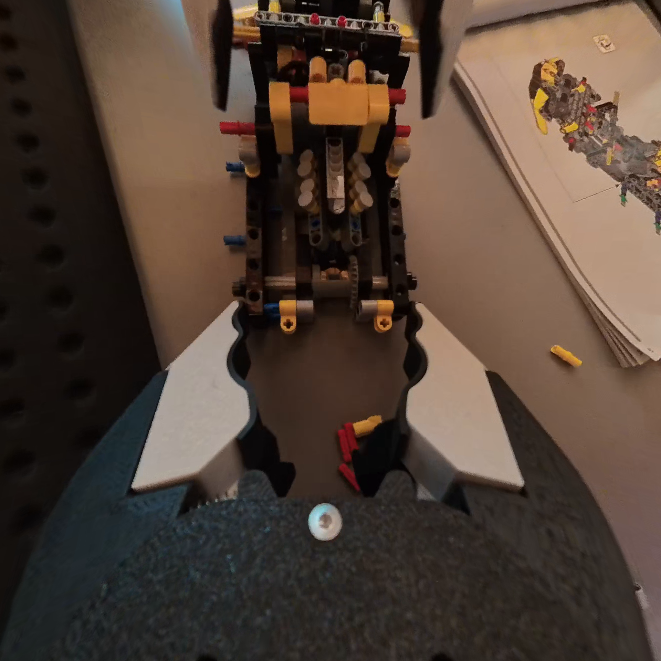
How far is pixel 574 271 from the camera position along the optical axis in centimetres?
17.8

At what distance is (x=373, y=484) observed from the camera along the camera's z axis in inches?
5.61

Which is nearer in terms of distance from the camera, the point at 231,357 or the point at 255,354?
the point at 231,357

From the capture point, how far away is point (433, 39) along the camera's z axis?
0.323 ft

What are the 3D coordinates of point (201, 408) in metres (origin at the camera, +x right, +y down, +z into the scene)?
(-0.035, 0.021, 0.076)

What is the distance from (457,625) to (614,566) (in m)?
0.032

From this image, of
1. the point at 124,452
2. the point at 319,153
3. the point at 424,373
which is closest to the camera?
the point at 124,452

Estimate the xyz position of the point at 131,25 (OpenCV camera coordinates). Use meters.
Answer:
(-0.132, -0.202, 0.184)

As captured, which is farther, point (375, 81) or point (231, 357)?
point (375, 81)

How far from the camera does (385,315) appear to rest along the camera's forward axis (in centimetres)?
14.0

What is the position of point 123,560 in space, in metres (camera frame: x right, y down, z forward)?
(-0.036, 0.040, 0.048)

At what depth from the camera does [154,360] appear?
0.142 meters

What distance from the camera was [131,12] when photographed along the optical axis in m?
0.186

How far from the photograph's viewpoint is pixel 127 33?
0.183 metres

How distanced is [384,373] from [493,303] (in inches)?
3.25

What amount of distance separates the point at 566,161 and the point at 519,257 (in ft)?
0.282

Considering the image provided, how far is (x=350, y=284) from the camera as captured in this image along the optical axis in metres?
0.142

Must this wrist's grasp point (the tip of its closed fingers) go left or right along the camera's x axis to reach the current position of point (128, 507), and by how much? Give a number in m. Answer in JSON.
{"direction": "left", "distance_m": 0.039}

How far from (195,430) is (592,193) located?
0.905 feet

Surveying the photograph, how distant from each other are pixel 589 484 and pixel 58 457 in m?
0.260

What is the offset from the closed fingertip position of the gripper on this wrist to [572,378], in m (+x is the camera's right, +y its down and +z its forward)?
(0.145, 0.044, 0.014)

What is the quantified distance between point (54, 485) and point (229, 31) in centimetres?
18.0

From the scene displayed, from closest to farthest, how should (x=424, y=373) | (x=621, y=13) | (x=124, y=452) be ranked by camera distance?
(x=124, y=452)
(x=424, y=373)
(x=621, y=13)

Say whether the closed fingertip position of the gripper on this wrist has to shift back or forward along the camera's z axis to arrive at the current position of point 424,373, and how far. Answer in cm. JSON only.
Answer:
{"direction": "back", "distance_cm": 6.4}

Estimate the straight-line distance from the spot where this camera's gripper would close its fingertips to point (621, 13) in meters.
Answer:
0.353

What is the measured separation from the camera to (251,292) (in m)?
0.137

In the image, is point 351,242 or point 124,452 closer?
point 124,452
